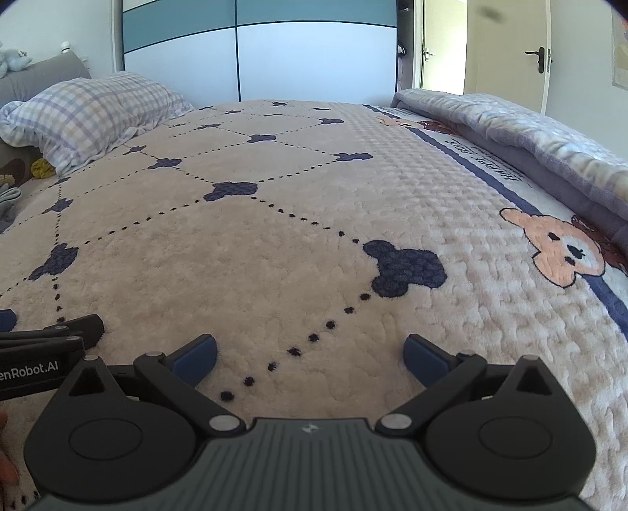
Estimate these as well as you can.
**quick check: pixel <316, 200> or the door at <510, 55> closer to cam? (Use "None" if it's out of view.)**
Pixel <316, 200>.

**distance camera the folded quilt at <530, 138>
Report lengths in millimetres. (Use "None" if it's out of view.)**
Around 325 millimetres.

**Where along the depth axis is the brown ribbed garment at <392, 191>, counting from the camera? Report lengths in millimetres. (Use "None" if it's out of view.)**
None

